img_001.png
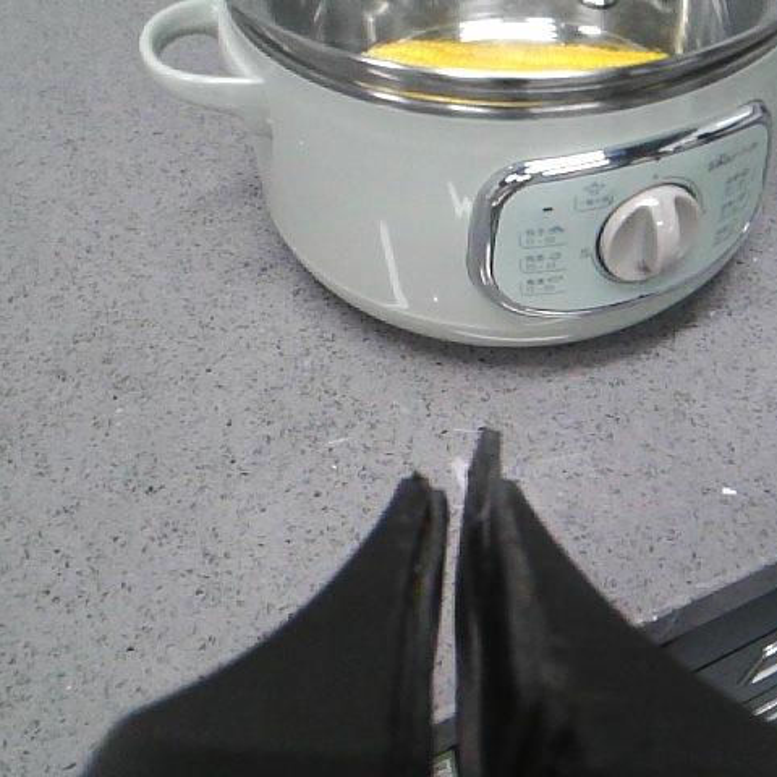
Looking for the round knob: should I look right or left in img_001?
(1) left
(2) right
(2) right
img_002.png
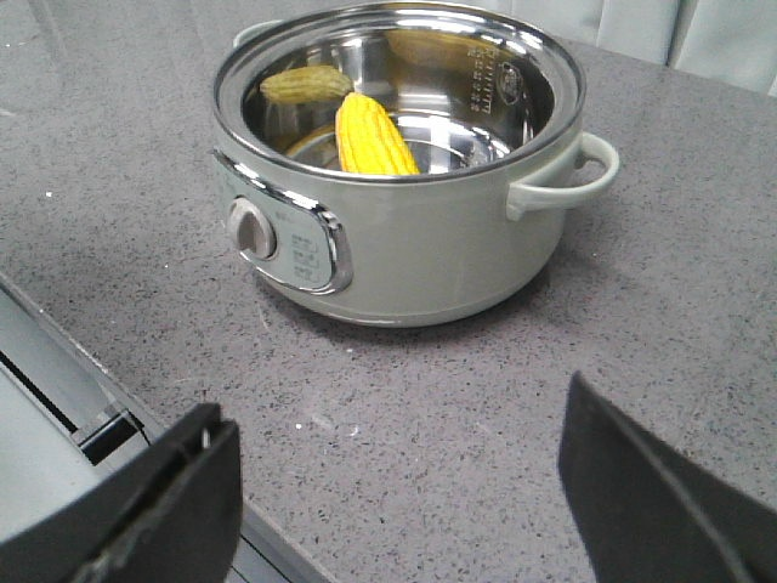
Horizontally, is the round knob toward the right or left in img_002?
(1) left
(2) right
(1) left
